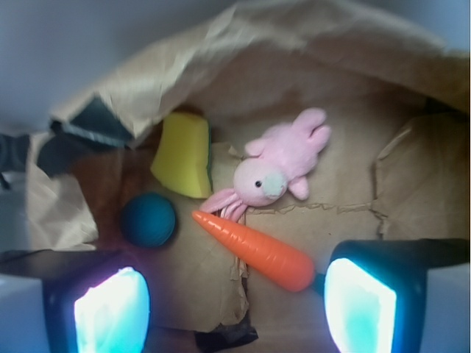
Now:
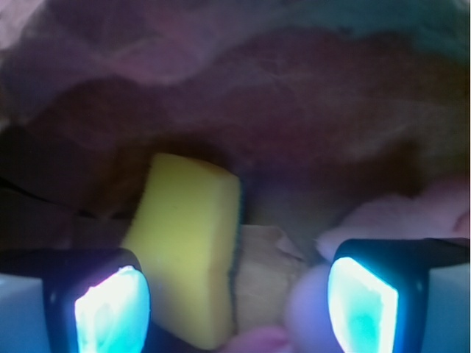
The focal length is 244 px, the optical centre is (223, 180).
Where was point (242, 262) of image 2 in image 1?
[213, 164]
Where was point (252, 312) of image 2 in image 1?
[220, 186]
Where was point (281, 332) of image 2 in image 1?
[231, 189]
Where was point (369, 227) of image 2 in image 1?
[267, 138]
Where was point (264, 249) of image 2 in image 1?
[223, 155]
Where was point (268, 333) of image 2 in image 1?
[226, 191]
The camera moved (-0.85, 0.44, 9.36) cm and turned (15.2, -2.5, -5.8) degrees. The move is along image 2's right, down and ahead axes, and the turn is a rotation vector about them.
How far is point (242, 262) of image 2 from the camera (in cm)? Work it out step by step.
In image 1: (213, 164)
Lens distortion: small
Corrected for the turn = (213, 164) rotated by (-15.2, 2.5, 5.8) degrees = (222, 229)
Disparity in y = 229 − 262 = -33 px
Pixels from centre = 229 − 180 = 49 px
Depth = (focal length × move down − pixels from centre × move ahead) / disparity = (244 × 0.44 − 49 × 9.36) / (-33) = (107.36 − 458.64) / (-33) = -351.28 / (-33) = 10.6 cm
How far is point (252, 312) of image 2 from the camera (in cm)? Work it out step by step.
In image 1: (220, 186)
Lens distortion: small
Corrected for the turn = (220, 186) rotated by (-15.2, 2.5, 5.8) degrees = (227, 253)
Disparity in y = 253 − 312 = -59 px
Pixels from centre = 253 − 180 = 73 px
Depth = (focal length × move down − pixels from centre × move ahead) / disparity = (244 × 0.44 − 73 × 9.36) / (-59) = (107.36 − 683.28) / (-59) = -575.92 / (-59) = 9.8 cm
